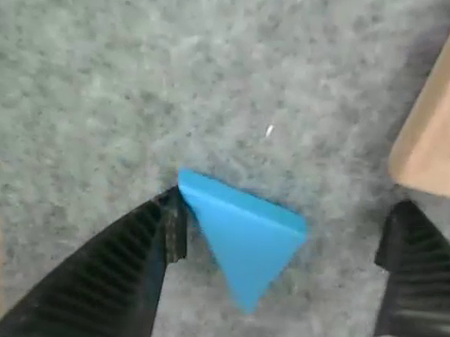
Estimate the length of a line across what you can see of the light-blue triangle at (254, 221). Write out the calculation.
Real size ≈ 2.1 cm
Opposite edges: (208, 245), (282, 207)
Size in the image = sqrt((282 - 208)^2 + (245 - 207)^2) = 83 px
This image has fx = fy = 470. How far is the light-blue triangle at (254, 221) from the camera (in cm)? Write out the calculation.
Depth = focal length * real size / size in the image = 470 * 2.1 / 83 = 11.9 cm
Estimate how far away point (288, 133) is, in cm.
10.8
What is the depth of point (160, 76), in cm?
10.4
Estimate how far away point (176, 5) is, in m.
0.10
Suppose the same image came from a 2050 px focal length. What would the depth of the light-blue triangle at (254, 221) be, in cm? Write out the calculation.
Depth = focal length * real size / size in the image = 2050 * 2.1 / 83 = 51.9 cm
